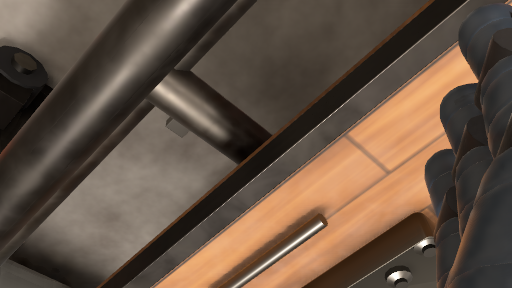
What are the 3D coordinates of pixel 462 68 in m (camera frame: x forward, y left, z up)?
(0.523, -0.228, 0.083)

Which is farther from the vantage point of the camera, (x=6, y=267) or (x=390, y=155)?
(x=6, y=267)

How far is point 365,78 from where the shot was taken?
48.8 cm

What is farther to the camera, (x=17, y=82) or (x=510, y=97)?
(x=17, y=82)

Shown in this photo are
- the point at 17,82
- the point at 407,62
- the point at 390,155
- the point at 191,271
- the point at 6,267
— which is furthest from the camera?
the point at 6,267

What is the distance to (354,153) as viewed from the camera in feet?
1.914

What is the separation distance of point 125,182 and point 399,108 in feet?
4.571

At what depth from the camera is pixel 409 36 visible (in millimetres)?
471

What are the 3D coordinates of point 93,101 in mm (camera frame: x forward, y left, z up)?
(547, 187, 49)

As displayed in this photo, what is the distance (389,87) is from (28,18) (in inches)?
48.87

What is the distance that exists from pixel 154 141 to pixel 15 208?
1.038 meters

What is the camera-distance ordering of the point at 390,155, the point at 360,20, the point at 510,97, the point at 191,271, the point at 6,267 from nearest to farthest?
the point at 510,97
the point at 390,155
the point at 191,271
the point at 360,20
the point at 6,267

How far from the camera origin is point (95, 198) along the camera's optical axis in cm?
180.2

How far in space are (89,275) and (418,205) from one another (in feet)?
5.792

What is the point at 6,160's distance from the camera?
0.609 m

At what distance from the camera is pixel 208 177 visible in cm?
177.9

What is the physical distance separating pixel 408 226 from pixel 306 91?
39.14 inches

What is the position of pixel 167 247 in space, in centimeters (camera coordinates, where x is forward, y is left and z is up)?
(60.7, 11.3, -13.2)

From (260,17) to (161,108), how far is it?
0.858 metres

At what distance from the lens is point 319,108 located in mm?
522

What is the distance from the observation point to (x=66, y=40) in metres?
1.430

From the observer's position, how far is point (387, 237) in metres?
0.655

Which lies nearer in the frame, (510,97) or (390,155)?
(510,97)
